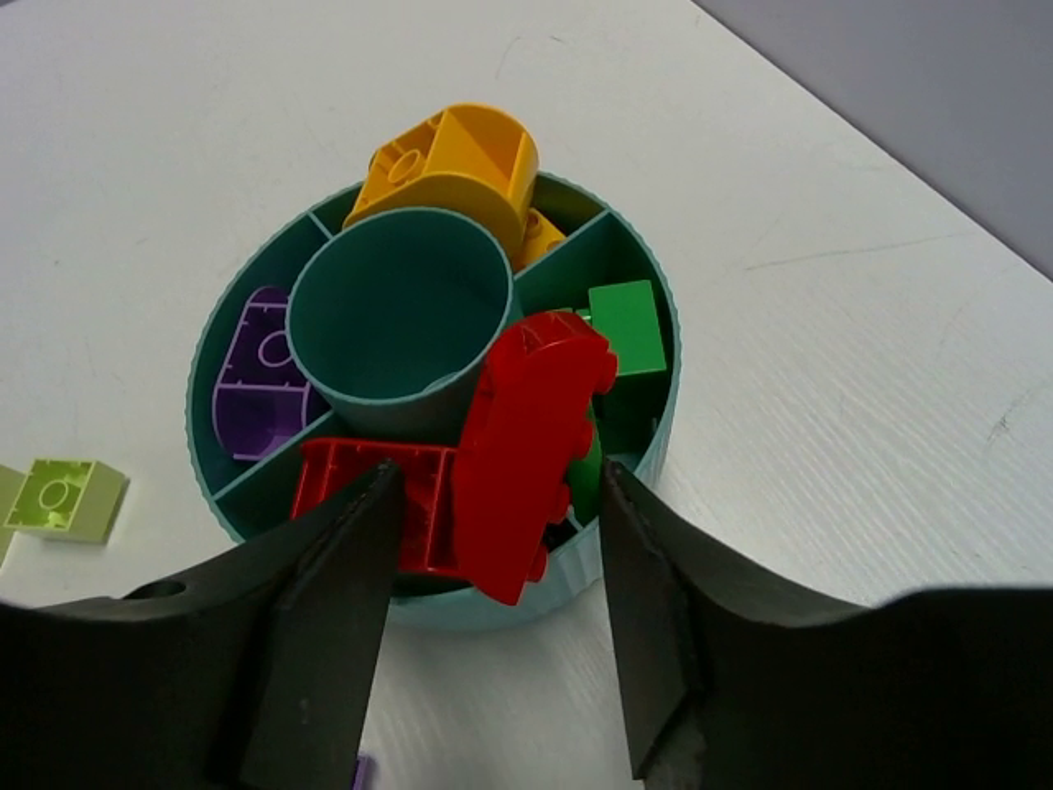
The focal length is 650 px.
- est. length of the red lego near (528, 427): 2.5 in
